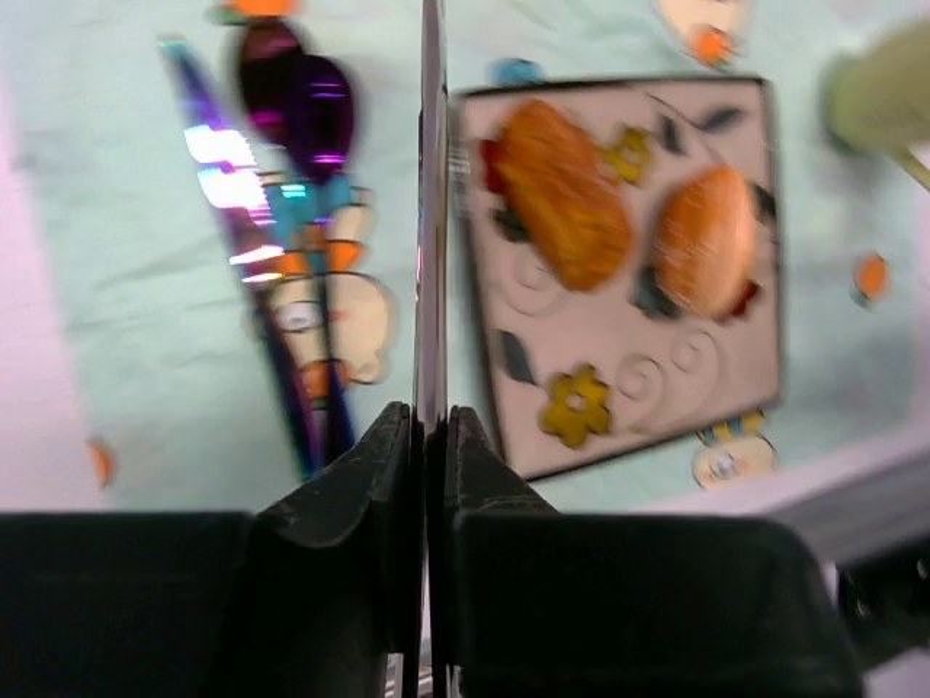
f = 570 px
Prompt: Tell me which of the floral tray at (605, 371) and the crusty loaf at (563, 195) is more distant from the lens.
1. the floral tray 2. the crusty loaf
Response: 1.

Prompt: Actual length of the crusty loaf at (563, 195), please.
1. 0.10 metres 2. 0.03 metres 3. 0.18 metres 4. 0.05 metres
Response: 1.

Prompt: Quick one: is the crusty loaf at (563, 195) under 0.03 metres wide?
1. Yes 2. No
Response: 2.

